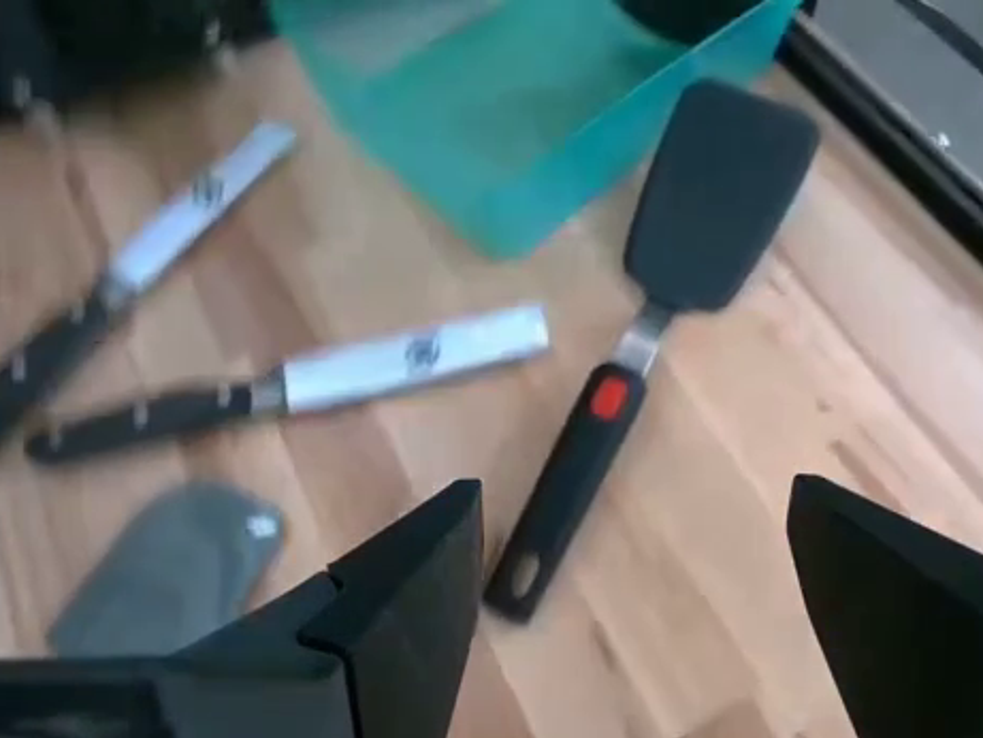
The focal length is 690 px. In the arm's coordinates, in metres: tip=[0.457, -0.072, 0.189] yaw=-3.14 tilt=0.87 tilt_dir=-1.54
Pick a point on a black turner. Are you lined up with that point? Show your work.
Black turner: pixel (647, 321)
Going straight down, the gripper lands at: (623, 665)
Error right in the image ≈ 0.015 m
Error up in the image ≈ 0.161 m
Image right, in the arm's axes = (cos(yaw), sin(yaw)) = (cos(-3.14), sin(-3.14)) = (-1.000, -0.002)
Image up, in the arm's axes = (-sin(yaw), cos(yaw)) = (0.002, -1.000)
Move = error right * image right + error up * image up = 0.015 * (-1.000, -0.002) + 0.161 * (0.002, -1.000) = (-0.015, -0.161) m
Target = tip + move = (0.457, -0.072) + (-0.015, -0.161) = (0.442, -0.233) m
Length of the move = sqrt((-0.015)^2 + (-0.161)^2) = 0.162 m
Lined up (within 0.02 m)? 0.162 >= 0.02, so no
